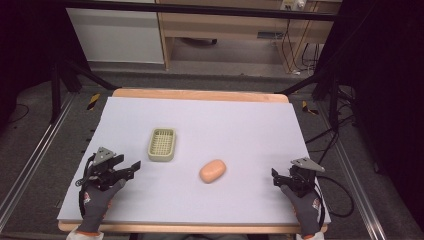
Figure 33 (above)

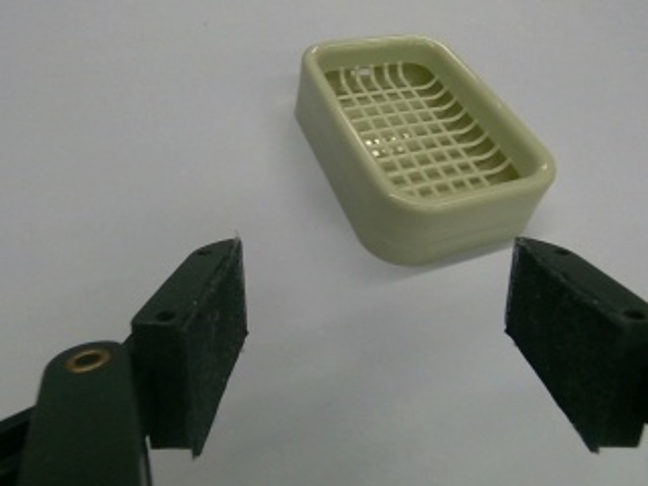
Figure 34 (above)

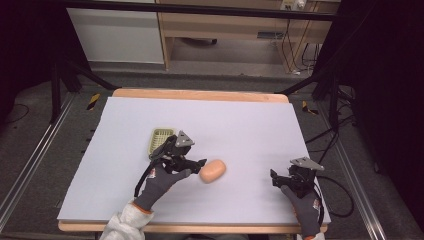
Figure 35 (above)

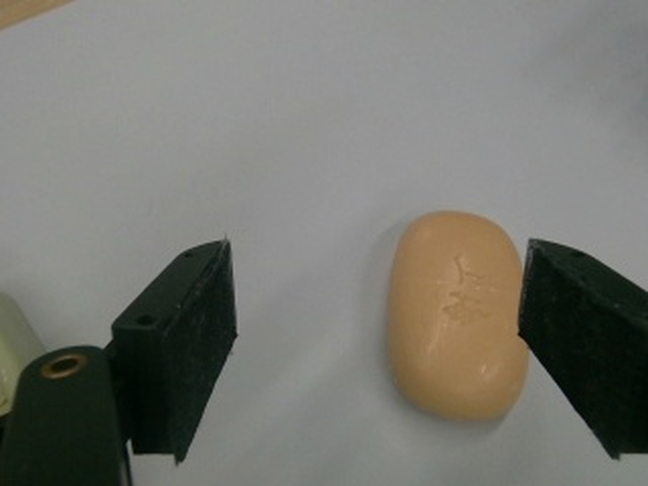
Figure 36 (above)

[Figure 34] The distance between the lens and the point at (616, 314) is 69 mm.
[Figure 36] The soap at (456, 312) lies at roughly 168 mm from the camera.
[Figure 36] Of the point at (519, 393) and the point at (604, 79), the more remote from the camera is the point at (604, 79).
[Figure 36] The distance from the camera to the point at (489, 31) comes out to 297 mm.
